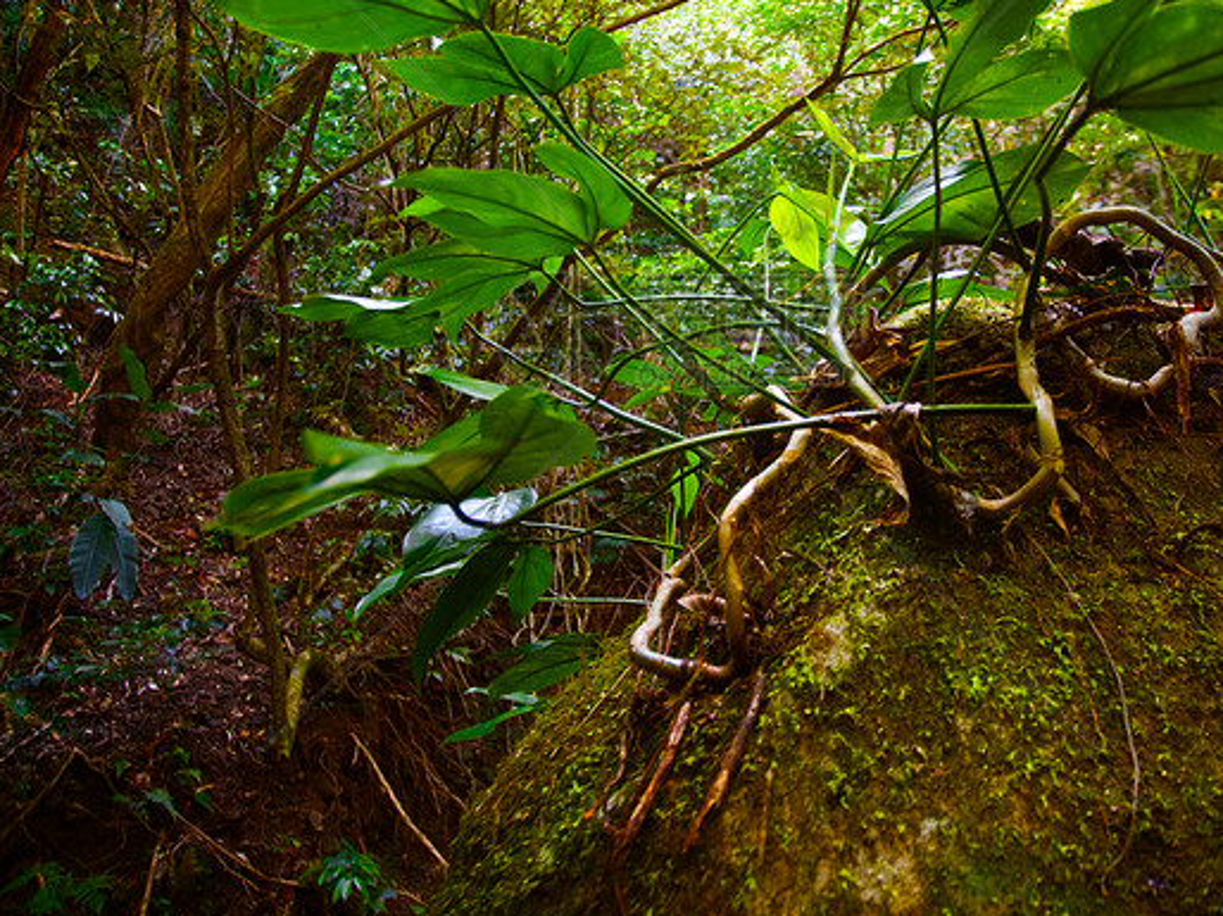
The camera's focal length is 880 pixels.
(1) How far is the aerial root @ (726, 579) from me, looking through this camera, in inches? Round it. Number only.
Solution: 20
